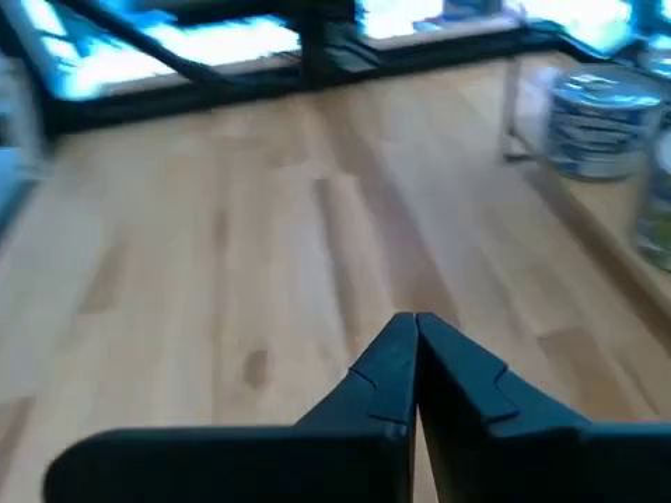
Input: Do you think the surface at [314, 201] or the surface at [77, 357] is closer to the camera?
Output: the surface at [77, 357]
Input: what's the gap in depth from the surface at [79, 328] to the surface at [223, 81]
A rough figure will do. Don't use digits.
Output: ten inches
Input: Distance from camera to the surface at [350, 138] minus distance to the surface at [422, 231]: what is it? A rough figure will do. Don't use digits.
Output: five inches
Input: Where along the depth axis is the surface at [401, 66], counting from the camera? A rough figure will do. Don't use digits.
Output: twenty-six inches
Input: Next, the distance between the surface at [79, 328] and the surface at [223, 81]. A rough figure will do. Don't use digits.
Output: sixteen inches
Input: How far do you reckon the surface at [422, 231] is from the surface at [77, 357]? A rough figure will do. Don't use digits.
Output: twelve inches
